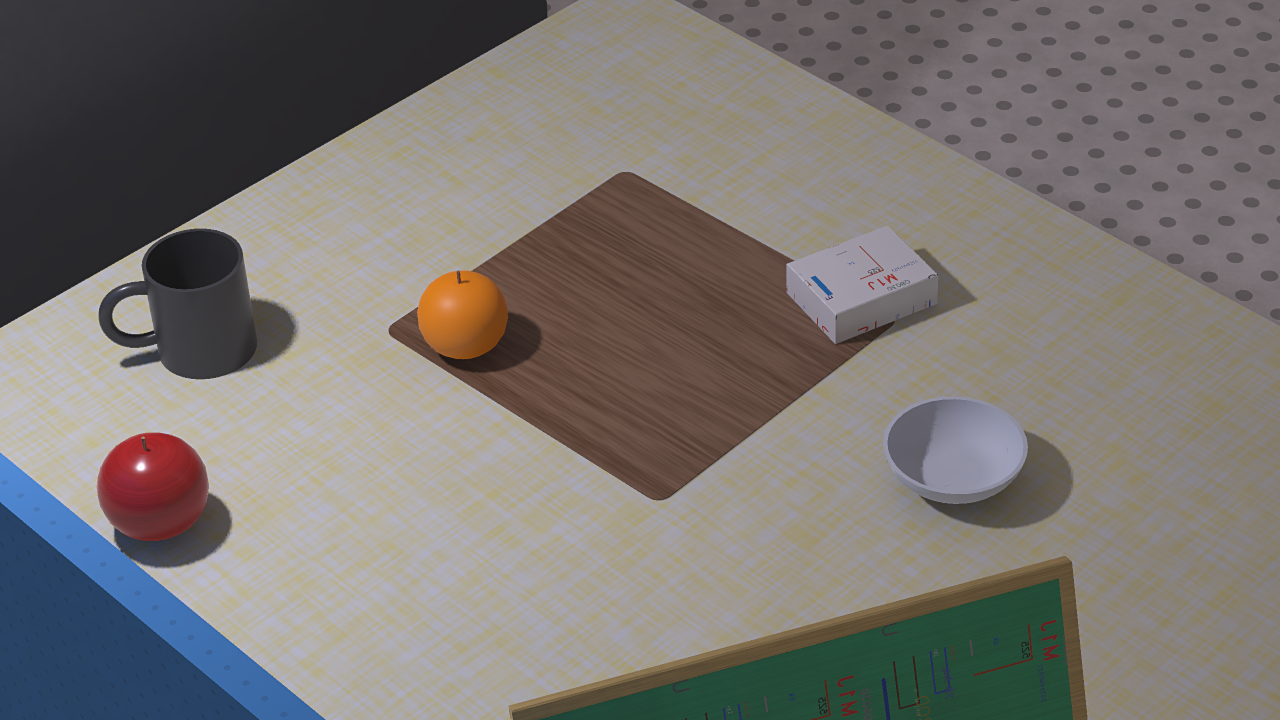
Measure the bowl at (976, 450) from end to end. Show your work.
Actual span ≈ 9.6 cm
Endpoints: (884, 450), (1027, 450)
Span in pixels = 1027 - 884 = 143 px
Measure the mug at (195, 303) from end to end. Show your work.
Actual span ≈ 10.8 cm
Endpoints: (99, 320), (249, 295)
Span in pixels = sqrt((249 - 99)^2 + (320 - 295)^2) = 152 px
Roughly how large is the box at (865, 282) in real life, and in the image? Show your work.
Actual span ≈ 9.5 cm
Endpoints: (801, 307), (922, 260)
Span in pixels = sqrt((922 - 801)^2 + (307 - 260)^2) = 130 px
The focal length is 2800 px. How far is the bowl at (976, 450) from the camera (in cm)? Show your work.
Depth = focal length * actual span / span in pixels = 2800 * 9.6 / 143 = 188.0 cm
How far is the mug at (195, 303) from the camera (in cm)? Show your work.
Depth = focal length * actual span / span in pixels = 2800 * 10.8 / 152 = 198.9 cm
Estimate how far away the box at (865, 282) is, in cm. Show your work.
Depth = focal length * actual span / span in pixels = 2800 * 9.5 / 130 = 204.6 cm
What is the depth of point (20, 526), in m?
1.320
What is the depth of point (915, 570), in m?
1.837
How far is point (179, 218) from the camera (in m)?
2.308
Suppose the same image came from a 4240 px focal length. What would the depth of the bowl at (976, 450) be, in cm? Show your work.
Depth = focal length * actual span / span in pixels = 4240 * 9.6 / 143 = 284.6 cm
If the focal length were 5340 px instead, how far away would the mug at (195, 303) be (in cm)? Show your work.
Depth = focal length * actual span / span in pixels = 5340 * 10.8 / 152 = 379.4 cm
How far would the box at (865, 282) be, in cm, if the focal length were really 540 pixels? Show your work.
Depth = focal length * actual span / span in pixels = 540 * 9.5 / 130 = 39.5 cm
